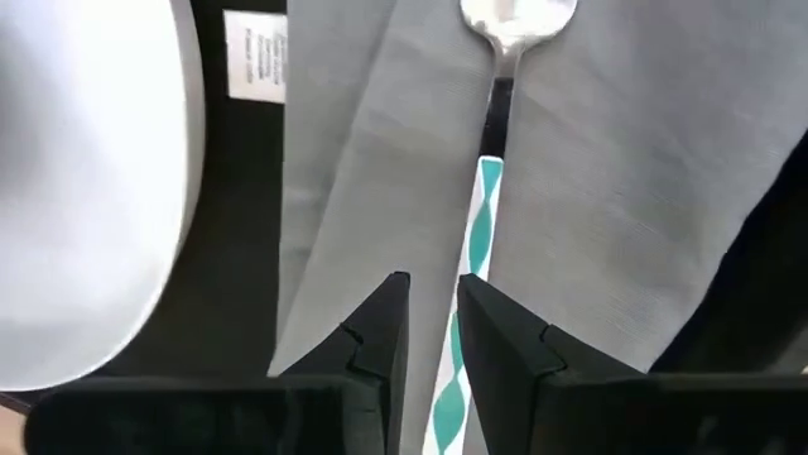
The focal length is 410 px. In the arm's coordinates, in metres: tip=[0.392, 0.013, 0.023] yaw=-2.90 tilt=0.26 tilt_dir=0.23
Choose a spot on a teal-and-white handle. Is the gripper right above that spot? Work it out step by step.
Teal-and-white handle: at (472, 259)
Where the gripper would land: (455, 263)
Error right in the picture ≈ 0.006 m
Error up in the picture ≈ 0.002 m
Picture right, in the arm's axes = (cos(yaw), sin(yaw)) = (cos(-2.90), sin(-2.90)) = (-0.971, -0.239)
Picture up, in the arm's axes = (-sin(yaw), cos(yaw)) = (0.239, -0.971)
Move = error right * picture right + error up * picture up = 0.006 * (-0.971, -0.239) + 0.002 * (0.239, -0.971) = (-0.005, -0.003) m
Goal = tip + move = (0.392, 0.013) + (-0.005, -0.003) = (0.387, 0.010) m
Length of the move = sqrt((-0.005)^2 + (-0.003)^2) = 0.006 m
Lined up (within 0.02 m)? 0.006 < 0.02, so yes
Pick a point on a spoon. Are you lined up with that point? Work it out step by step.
Spoon: at (514, 23)
Where the gripper would land: (455, 263)
Error right in the picture ≈ 0.012 m
Error up in the picture ≈ 0.068 m
Picture right, in the arm's axes = (cos(yaw), sin(yaw)) = (cos(-2.90), sin(-2.90)) = (-0.971, -0.239)
Picture up, in the arm's axes = (-sin(yaw), cos(yaw)) = (0.239, -0.971)
Move = error right * picture right + error up * picture up = 0.012 * (-0.971, -0.239) + 0.068 * (0.239, -0.971) = (0.005, -0.069) m
Goal = tip + move = (0.392, 0.013) + (0.005, -0.069) = (0.397, -0.056) m
Length of the move = sqrt(0.005^2 + (-0.069)^2) = 0.069 m
Lined up (within 0.02 m)? 0.069 >= 0.02, so no
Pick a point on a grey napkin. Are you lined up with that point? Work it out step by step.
Grey napkin: at (660, 115)
Where the gripper would land: (455, 263)
Error right in the picture ≈ 0.051 m
Error up in the picture ≈ 0.046 m
Picture right, in the arm's axes = (cos(yaw), sin(yaw)) = (cos(-2.90), sin(-2.90)) = (-0.971, -0.239)
Picture up, in the arm's axes = (-sin(yaw), cos(yaw)) = (0.239, -0.971)
Move = error right * picture right + error up * picture up = 0.051 * (-0.971, -0.239) + 0.046 * (0.239, -0.971) = (-0.039, -0.057) m
Goal = tip + move = (0.392, 0.013) + (-0.039, -0.057) = (0.353, -0.044) m
Length of the move = sqrt((-0.039)^2 + (-0.057)^2) = 0.069 m
Lined up (within 0.02 m)? 0.069 >= 0.02, so no
